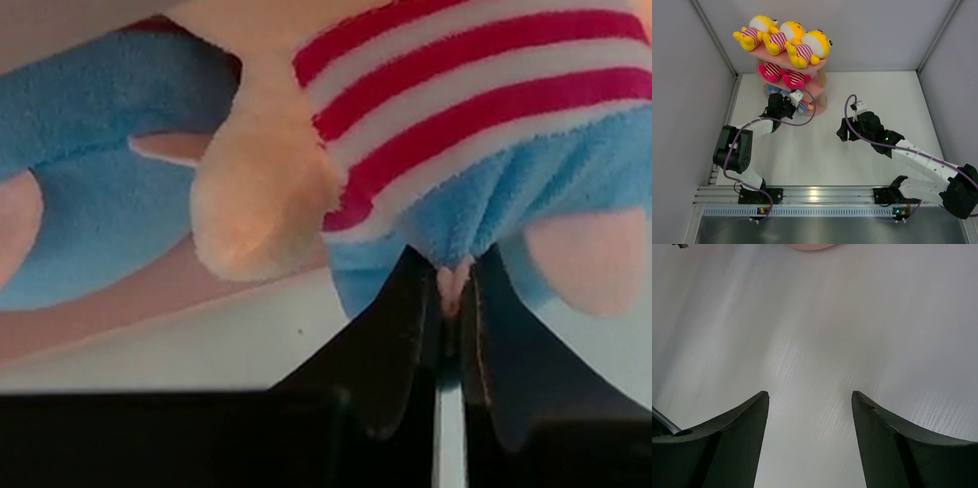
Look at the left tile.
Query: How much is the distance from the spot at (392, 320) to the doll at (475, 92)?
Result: roughly 4 cm
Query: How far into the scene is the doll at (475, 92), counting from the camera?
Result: About 12 cm.
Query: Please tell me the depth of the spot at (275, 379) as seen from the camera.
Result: It's roughly 24 cm from the lens.
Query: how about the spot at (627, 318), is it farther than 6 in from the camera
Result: yes
